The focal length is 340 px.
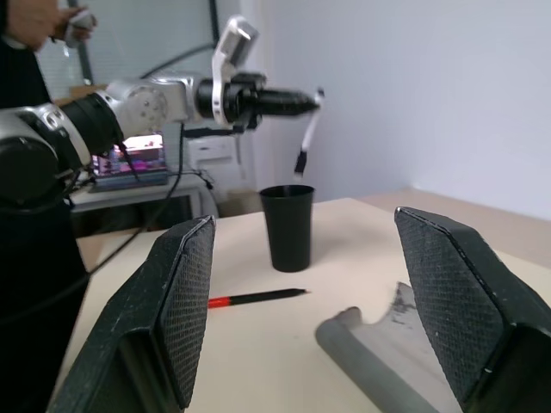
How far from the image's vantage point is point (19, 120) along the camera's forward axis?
1.004 feet

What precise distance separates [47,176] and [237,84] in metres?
0.229

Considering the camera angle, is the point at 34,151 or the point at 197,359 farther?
the point at 34,151

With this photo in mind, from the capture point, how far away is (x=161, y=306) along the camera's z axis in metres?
0.062

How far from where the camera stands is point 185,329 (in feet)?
0.233

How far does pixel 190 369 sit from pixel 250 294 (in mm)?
366

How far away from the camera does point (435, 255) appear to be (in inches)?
3.14

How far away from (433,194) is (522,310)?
33.60 inches

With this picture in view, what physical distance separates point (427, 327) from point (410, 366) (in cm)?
26.3

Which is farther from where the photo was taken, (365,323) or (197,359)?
(365,323)

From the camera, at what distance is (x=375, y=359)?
28.3 cm

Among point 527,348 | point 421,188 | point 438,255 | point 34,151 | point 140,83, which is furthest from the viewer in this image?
point 421,188

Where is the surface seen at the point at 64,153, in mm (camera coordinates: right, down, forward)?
(-204, -52, 330)

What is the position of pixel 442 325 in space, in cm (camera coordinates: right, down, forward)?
(3.9, 2.7, 7.5)

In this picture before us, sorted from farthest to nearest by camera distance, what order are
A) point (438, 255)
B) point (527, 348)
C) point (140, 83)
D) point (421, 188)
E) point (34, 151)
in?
point (421, 188) → point (140, 83) → point (34, 151) → point (438, 255) → point (527, 348)

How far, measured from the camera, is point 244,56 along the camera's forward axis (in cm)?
41.0

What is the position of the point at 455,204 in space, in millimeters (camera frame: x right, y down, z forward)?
(413, -5, 754)

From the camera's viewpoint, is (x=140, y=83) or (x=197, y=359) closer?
(x=197, y=359)

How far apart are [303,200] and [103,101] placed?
0.847 feet

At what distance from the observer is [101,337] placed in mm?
58

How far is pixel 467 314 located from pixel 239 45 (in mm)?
392

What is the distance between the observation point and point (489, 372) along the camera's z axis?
62 millimetres

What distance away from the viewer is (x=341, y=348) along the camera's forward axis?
0.298 meters
